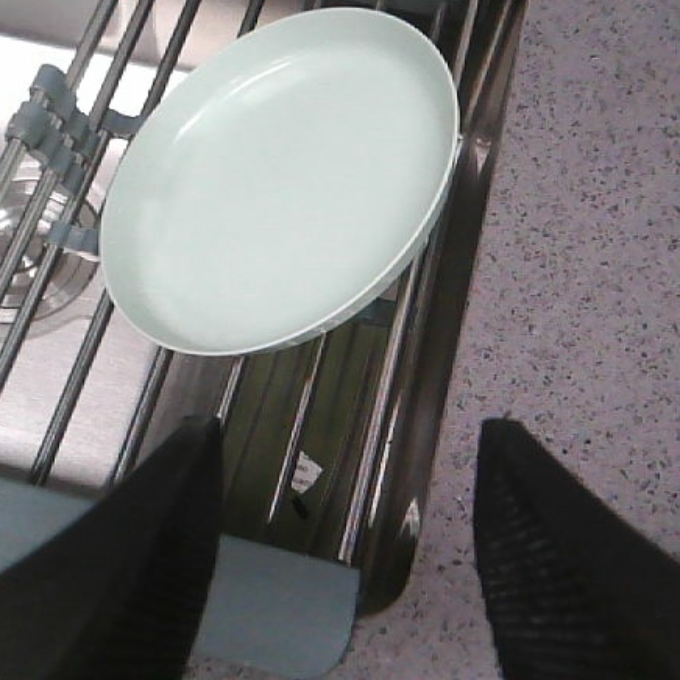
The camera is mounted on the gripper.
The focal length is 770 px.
Is the drying rack at x=264, y=618 within 4.9cm of the gripper's line of approach? -> no
From the camera, how far is the drying rack at x=264, y=618? -> The camera is 22.9cm from the drying rack at x=264, y=618.
